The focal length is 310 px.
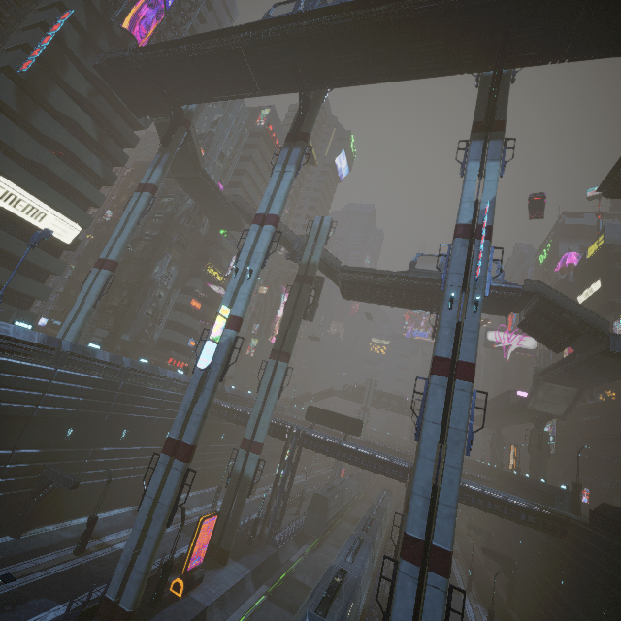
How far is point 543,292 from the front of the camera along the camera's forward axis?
28.6 metres

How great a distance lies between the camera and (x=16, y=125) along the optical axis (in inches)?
1107

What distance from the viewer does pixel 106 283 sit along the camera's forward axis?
28750 millimetres

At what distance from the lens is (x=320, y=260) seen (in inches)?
1458

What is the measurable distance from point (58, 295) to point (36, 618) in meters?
44.9

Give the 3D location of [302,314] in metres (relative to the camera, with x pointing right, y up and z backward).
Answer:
(-0.89, -0.47, -33.66)

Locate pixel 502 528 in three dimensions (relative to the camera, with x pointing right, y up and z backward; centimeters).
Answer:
(2735, -3109, -4431)

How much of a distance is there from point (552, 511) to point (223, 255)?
53.2m

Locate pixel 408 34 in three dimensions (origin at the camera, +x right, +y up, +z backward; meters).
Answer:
(7.11, 19.93, -22.42)

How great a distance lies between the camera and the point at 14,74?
2789cm

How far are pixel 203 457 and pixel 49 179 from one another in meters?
37.2

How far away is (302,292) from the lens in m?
34.4

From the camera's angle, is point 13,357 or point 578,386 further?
point 578,386

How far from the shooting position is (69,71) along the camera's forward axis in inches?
1227

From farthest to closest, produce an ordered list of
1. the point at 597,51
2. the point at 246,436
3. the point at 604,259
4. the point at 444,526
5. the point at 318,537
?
the point at 604,259
the point at 318,537
the point at 246,436
the point at 597,51
the point at 444,526

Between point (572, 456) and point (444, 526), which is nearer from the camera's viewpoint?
point (444, 526)

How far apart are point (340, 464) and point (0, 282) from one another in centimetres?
5748

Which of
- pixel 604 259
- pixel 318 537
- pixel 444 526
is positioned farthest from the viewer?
pixel 604 259

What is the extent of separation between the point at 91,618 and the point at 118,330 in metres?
31.1

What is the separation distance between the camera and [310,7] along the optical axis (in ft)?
79.6

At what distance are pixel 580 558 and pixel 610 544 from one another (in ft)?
15.2

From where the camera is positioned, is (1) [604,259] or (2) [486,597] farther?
(1) [604,259]

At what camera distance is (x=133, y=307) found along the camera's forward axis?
43219mm
